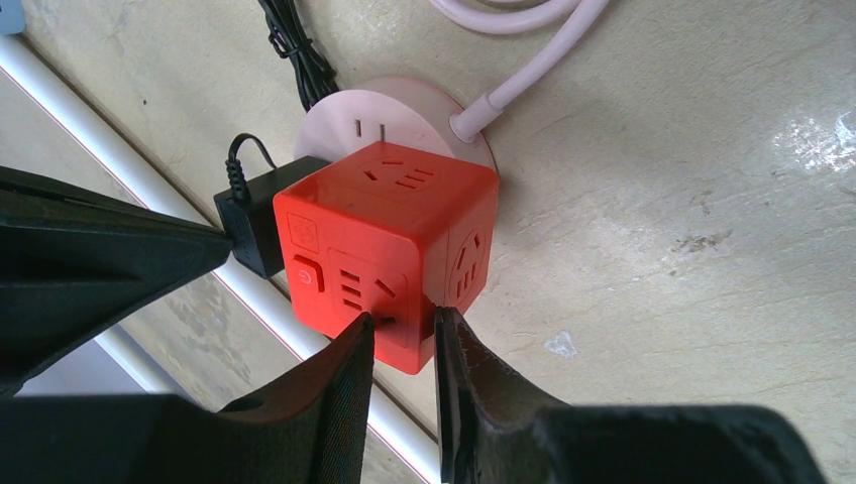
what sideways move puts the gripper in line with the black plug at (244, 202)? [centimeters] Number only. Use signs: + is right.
-6.8
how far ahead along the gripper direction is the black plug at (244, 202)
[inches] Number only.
1.9
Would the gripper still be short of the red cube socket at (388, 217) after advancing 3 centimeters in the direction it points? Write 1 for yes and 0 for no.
0
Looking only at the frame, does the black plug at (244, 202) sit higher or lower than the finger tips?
higher
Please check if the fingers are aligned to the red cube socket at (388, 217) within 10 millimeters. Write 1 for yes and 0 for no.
0
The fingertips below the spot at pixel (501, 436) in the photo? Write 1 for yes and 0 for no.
0
